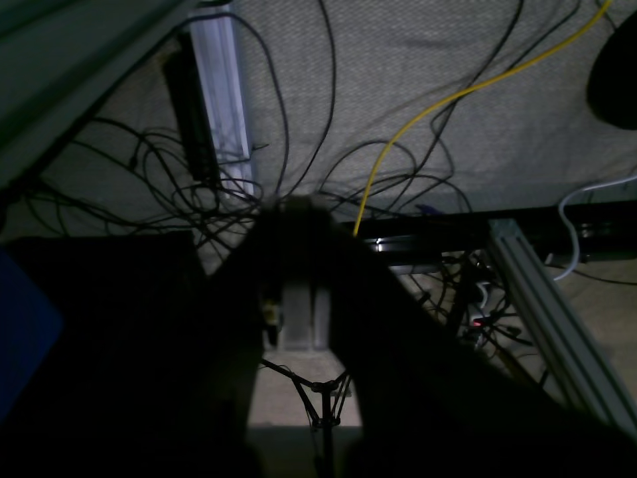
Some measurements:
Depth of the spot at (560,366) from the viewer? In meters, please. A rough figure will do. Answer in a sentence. The distance from the camera to the spot at (560,366) is 0.56 m.
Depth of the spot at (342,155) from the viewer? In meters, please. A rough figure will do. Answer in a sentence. The distance from the camera to the spot at (342,155) is 0.70 m.
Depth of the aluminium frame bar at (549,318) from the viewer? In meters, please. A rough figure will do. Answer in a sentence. The distance from the camera to the aluminium frame bar at (549,318) is 0.60 m.
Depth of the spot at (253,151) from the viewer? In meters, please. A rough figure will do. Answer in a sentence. The distance from the camera to the spot at (253,151) is 0.68 m.
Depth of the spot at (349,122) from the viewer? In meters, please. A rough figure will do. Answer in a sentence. The distance from the camera to the spot at (349,122) is 0.65 m.
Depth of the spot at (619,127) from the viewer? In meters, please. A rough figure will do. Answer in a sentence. The distance from the camera to the spot at (619,127) is 0.68 m.
